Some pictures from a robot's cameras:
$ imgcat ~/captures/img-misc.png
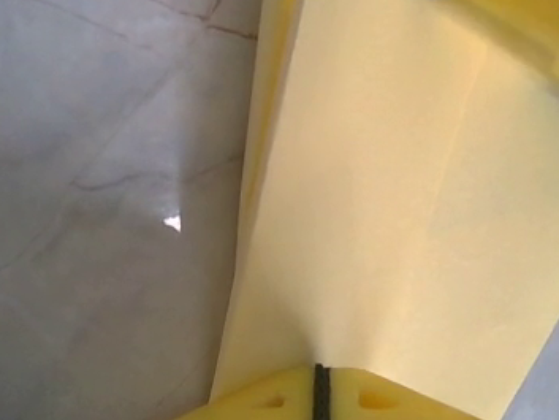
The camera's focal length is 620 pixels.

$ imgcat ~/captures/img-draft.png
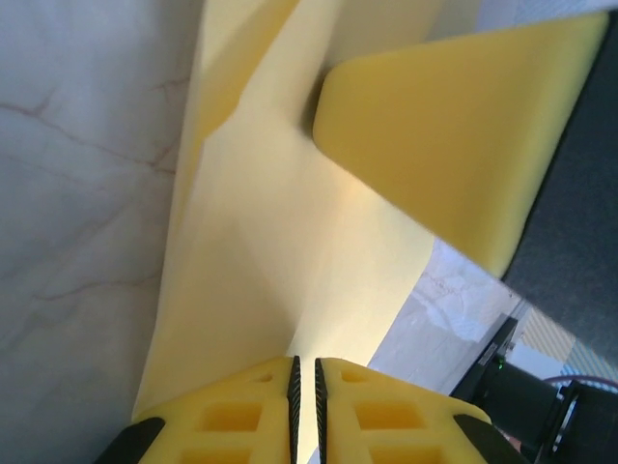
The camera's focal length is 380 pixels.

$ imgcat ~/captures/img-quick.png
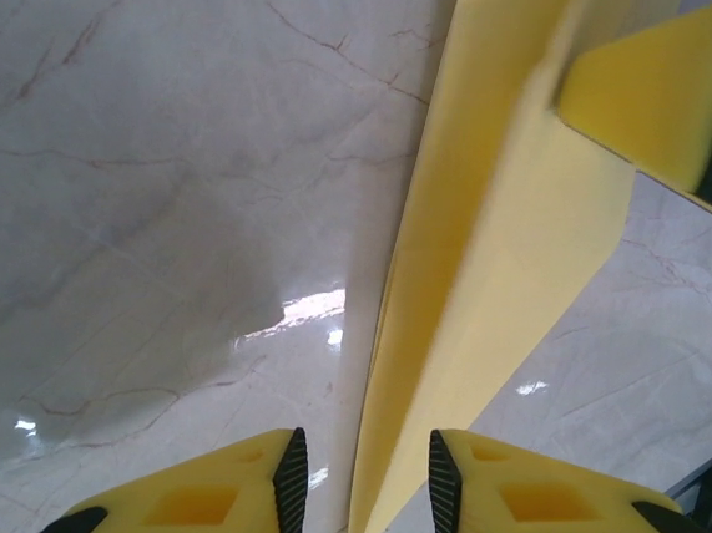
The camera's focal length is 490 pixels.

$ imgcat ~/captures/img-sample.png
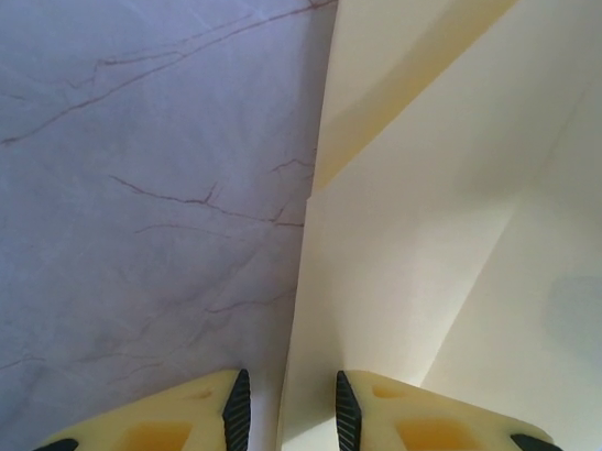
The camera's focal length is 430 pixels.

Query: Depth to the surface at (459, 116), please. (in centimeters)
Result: 9.5
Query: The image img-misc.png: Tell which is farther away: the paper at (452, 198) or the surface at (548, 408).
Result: surface at (548, 408)
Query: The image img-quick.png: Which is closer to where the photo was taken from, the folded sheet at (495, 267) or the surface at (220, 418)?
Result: surface at (220, 418)
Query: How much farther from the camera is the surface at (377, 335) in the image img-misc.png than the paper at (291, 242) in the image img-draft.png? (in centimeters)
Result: 2.4
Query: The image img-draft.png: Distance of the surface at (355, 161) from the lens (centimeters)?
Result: 6.1
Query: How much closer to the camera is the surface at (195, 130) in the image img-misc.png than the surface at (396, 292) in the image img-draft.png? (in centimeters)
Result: 6.5
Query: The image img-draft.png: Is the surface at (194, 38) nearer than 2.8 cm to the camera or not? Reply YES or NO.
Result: NO.
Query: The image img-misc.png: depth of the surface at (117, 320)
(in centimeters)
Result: 7.0
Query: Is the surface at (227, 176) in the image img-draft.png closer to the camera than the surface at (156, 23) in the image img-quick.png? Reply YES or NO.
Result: YES.
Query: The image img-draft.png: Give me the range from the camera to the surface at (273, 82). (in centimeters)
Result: 6.1
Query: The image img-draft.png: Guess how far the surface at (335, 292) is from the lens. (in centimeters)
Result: 10.0
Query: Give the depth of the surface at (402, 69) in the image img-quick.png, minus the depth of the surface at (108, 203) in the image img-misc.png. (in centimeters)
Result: 4.4
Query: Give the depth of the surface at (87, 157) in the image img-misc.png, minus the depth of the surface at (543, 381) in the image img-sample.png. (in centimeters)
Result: -10.2
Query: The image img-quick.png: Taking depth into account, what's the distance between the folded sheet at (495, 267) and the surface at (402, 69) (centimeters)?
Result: 6.0
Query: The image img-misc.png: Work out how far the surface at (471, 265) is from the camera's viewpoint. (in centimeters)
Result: 11.7
